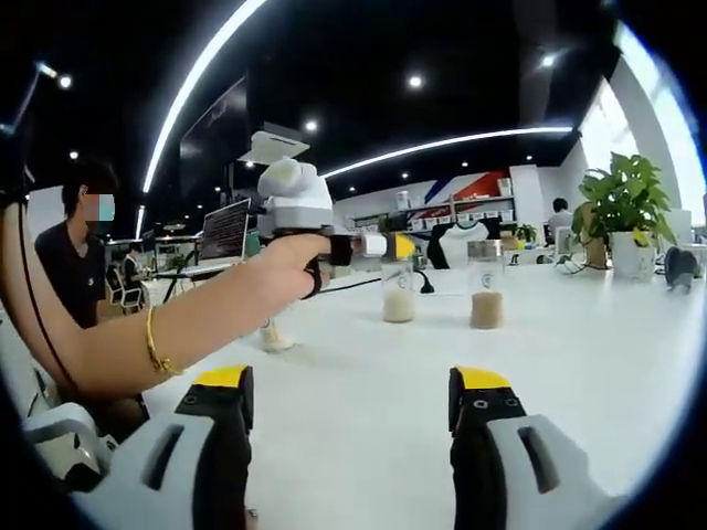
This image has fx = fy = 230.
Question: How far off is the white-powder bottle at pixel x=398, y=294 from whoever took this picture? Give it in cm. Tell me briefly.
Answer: The depth of the white-powder bottle at pixel x=398, y=294 is 37 centimetres.

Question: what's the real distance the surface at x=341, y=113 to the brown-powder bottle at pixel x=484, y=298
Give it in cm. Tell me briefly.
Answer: Going straight from the surface at x=341, y=113 to the brown-powder bottle at pixel x=484, y=298 covers 347 centimetres.

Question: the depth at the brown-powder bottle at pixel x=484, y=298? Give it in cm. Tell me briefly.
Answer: The camera sees the brown-powder bottle at pixel x=484, y=298 at a depth of 28 centimetres.

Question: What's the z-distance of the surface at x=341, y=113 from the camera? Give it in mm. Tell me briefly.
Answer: From the lens, the surface at x=341, y=113 is about 2896 millimetres away.

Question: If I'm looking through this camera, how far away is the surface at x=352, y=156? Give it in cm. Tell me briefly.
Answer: Along the camera's viewing axis, the surface at x=352, y=156 is 433 centimetres out.

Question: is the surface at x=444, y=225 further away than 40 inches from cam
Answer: yep

